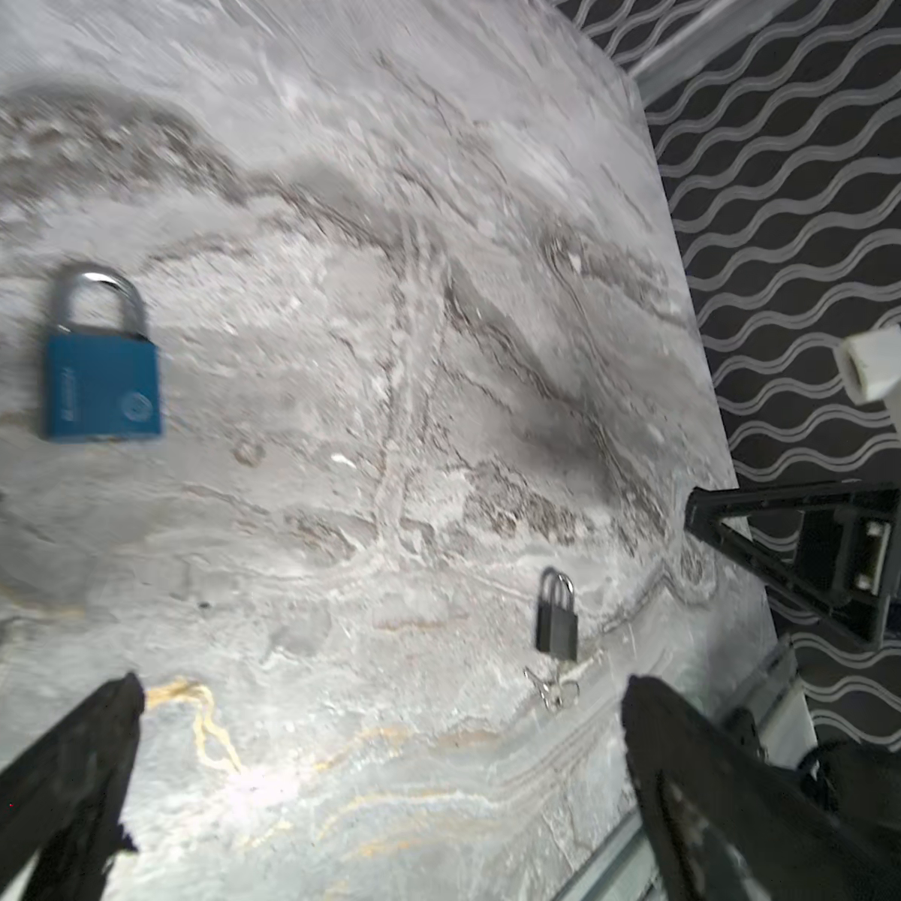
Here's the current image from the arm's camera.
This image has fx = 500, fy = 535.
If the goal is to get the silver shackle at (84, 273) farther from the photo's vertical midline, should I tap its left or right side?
right
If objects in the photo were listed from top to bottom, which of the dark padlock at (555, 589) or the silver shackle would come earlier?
the silver shackle
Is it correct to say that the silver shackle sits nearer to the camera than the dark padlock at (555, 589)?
yes
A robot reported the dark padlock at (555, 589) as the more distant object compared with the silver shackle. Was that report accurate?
yes
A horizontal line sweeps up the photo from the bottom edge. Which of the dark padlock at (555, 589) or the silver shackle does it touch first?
the dark padlock
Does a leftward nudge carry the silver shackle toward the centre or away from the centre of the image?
away from the centre
